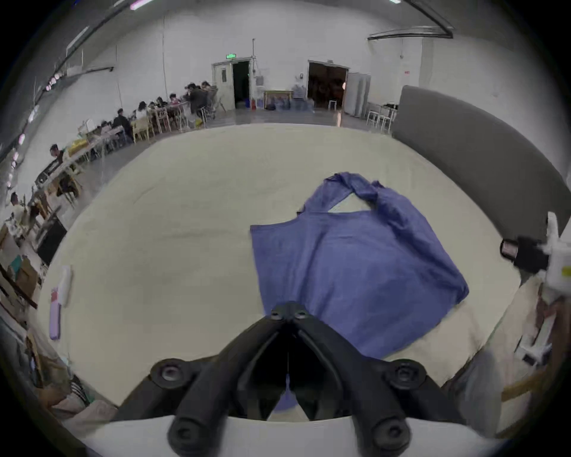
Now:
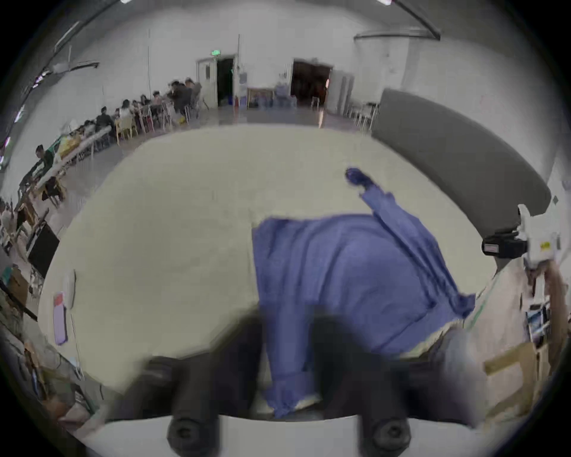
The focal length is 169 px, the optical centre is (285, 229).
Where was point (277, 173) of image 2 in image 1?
[292, 172]
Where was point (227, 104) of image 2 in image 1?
[244, 106]
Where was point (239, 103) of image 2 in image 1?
[256, 106]
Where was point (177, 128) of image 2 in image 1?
[194, 129]
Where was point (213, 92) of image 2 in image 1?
[230, 94]
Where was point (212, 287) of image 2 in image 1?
[207, 302]
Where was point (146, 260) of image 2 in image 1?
[140, 264]
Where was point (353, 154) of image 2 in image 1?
[371, 154]
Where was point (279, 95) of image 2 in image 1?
[296, 97]
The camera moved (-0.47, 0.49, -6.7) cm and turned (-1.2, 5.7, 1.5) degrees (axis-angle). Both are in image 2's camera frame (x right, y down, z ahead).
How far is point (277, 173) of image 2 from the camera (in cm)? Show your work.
In image 1: (292, 172)
Lens distortion: small
With the camera's turn undone = (292, 172) rotated by (1.2, -5.7, -1.5) degrees = (274, 168)
Disparity in y = 168 − 173 = -5 px, too small to triangulate
Depth ≈ 59.3 cm
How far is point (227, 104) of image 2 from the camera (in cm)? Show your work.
In image 1: (244, 106)
Lens distortion: too large to triangulate
Depth ≈ 523.9 cm
